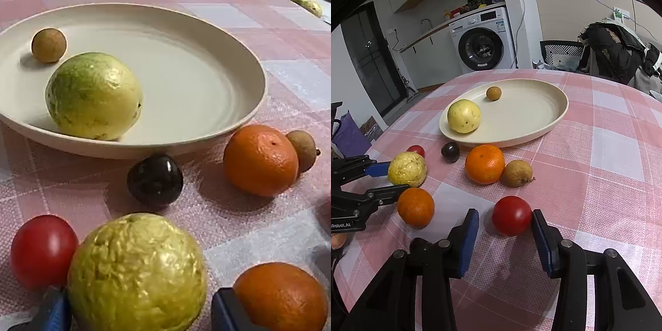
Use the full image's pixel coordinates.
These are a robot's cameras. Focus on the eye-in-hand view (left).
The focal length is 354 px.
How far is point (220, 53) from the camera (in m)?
0.266
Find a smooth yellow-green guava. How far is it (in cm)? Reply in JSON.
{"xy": [93, 94], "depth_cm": 16.4}
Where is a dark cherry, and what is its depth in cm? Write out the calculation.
Pixel: (153, 179)
Edges: (134, 198), (178, 165)
Size in the image = √((178 - 134)² + (198 - 165)²) = 55 px
Actual size ≈ 2.6 cm
Depth = focal length · actual size / size in the image = 354 · 2.6 / 55 = 16.7 cm
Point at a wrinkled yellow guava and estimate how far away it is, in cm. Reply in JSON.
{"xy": [138, 285], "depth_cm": 10.3}
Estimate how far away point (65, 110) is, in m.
0.168
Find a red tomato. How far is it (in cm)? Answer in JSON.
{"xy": [42, 251], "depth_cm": 12.9}
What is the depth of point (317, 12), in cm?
62.2
